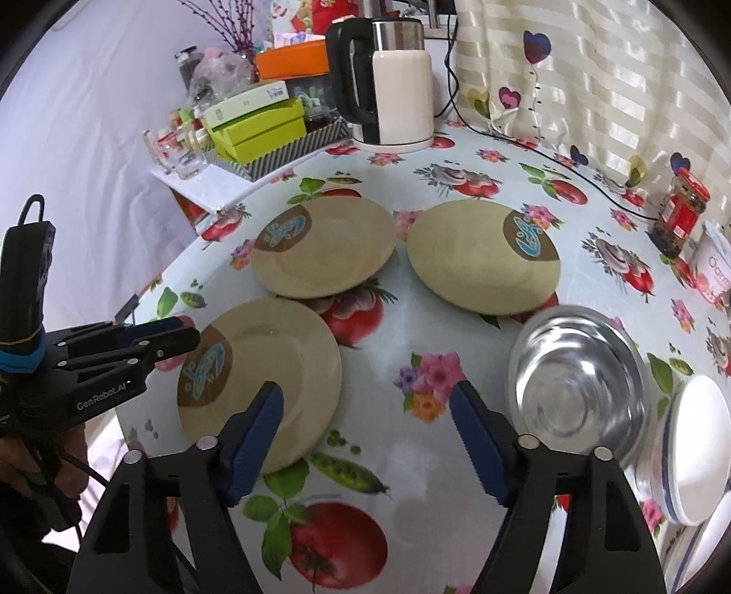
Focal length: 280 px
Subtracting the depth of the white kettle located at (393,87) from that of point (167,145) gives 13.5 centimeters.
The depth of point (421,164) is 37.2 centimeters.
Measured from the camera, the steel bowl located at (576,379) is 17.2 centimeters away.
In terms of distance to the camera, between point (420,396) and point (312,101) the larger belongs to point (312,101).
Between point (222,251) and point (219,420), the lens is nearest to point (219,420).
From the lens, point (427,116) is about 36.8 centimeters away.
Measured in 3D, the distance from the white kettle located at (393,87) to the steel bowl located at (576,379) is 42.4 centimeters.
